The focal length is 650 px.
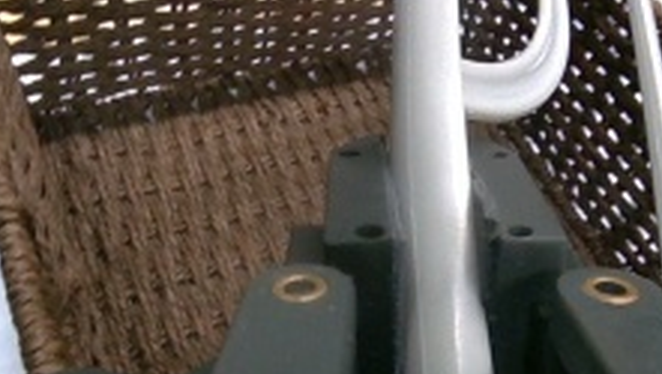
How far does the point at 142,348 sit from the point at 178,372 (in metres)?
0.018

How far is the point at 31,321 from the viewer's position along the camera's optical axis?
14.8 cm

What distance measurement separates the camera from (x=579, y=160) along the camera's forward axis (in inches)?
13.01

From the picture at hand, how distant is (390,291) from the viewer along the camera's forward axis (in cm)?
8.6

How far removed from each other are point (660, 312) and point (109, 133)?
29.4 centimetres

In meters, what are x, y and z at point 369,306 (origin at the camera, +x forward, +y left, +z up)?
(0.087, -0.005, -0.016)

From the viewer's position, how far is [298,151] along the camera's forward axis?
34.1cm

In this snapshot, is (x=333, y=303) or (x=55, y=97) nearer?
(x=333, y=303)

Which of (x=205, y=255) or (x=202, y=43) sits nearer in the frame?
(x=205, y=255)

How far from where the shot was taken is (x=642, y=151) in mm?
291

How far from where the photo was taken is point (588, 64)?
0.313 meters

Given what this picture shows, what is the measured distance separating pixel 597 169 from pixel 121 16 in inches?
9.33

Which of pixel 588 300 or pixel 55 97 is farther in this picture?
pixel 55 97

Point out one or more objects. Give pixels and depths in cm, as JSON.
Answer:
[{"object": "white bar", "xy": [441, 345], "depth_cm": 8.4}]

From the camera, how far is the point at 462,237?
3.63 inches

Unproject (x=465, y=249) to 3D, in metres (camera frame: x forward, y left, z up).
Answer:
(0.091, -0.019, -0.009)

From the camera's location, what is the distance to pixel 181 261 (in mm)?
287

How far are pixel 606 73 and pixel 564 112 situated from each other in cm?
3.6
